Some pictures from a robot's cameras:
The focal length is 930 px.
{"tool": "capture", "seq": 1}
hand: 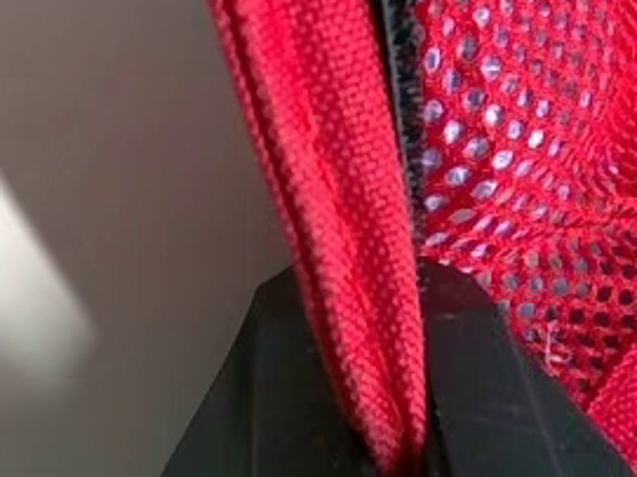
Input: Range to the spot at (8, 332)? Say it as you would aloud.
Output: Three inches.
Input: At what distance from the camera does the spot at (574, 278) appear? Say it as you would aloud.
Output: Four inches.
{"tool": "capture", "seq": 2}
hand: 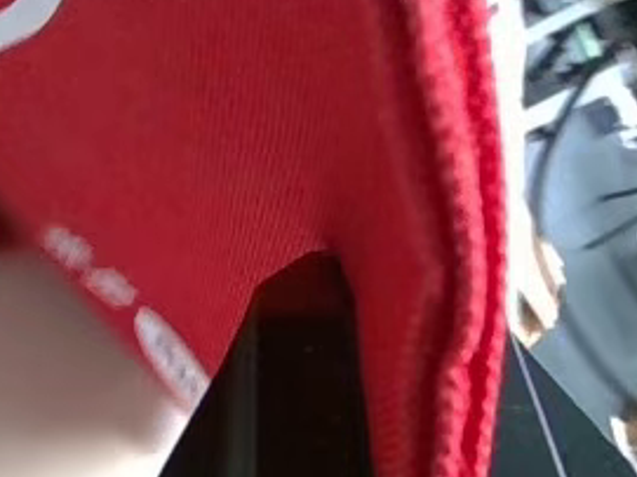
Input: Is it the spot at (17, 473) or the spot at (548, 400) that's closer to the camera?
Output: The spot at (548, 400).
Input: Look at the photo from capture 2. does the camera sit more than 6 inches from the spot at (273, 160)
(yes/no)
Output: No.
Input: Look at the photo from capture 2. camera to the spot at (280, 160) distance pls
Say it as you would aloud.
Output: Three inches.
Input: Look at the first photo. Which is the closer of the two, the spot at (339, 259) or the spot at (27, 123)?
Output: The spot at (339, 259).
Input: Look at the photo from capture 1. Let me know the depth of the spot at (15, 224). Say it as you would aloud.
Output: Three inches.
